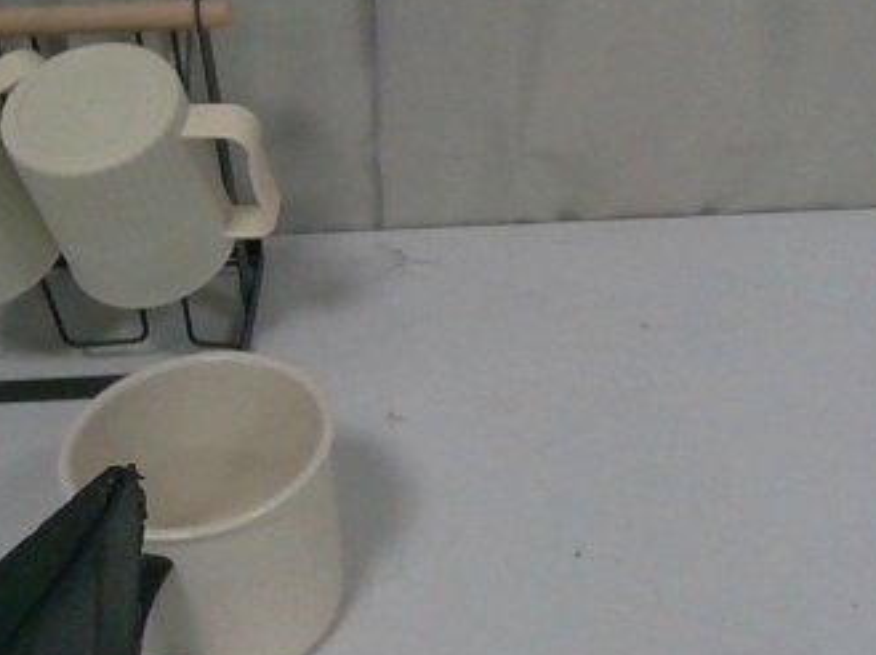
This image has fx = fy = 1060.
[request] Which half of the photo could you skip when looking for the cup, right or left?
[reply] right
[request] With col = 1 - int(2 * x / width), which index would the cup get, column 0 or column 1?
[reply] column 1
